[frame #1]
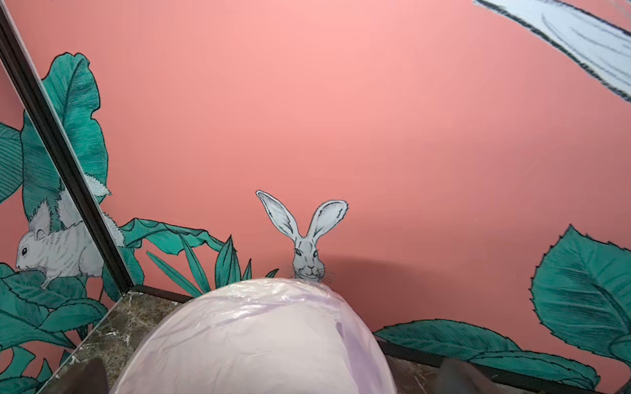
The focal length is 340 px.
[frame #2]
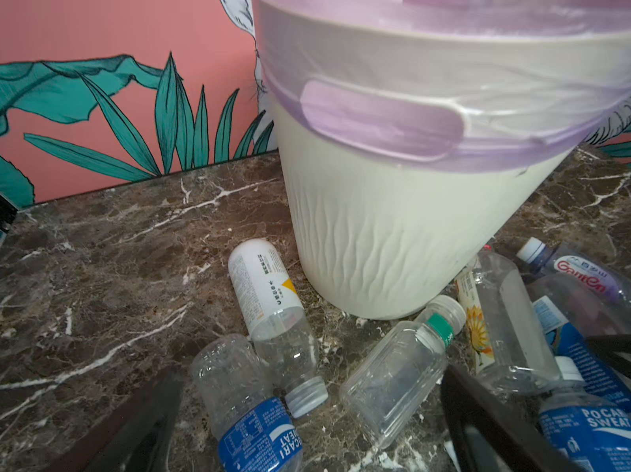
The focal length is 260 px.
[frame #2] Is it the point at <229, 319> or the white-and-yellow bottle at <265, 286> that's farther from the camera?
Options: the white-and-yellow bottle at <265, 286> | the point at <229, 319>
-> the point at <229, 319>
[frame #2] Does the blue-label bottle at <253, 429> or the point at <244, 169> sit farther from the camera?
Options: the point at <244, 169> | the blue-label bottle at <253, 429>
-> the point at <244, 169>
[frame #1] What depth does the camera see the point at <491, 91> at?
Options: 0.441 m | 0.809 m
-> 0.441 m
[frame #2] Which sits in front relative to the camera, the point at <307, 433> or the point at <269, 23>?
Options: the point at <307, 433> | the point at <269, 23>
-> the point at <269, 23>
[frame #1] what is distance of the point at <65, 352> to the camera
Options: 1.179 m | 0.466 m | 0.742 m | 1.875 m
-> 0.742 m
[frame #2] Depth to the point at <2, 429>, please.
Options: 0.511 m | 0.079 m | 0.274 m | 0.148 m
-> 0.274 m
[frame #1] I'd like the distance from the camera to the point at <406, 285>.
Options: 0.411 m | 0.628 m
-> 0.628 m
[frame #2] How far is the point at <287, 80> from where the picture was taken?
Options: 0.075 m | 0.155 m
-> 0.155 m
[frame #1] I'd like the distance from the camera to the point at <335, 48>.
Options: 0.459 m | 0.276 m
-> 0.459 m
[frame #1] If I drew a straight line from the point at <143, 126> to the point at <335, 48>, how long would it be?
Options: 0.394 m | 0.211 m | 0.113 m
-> 0.394 m
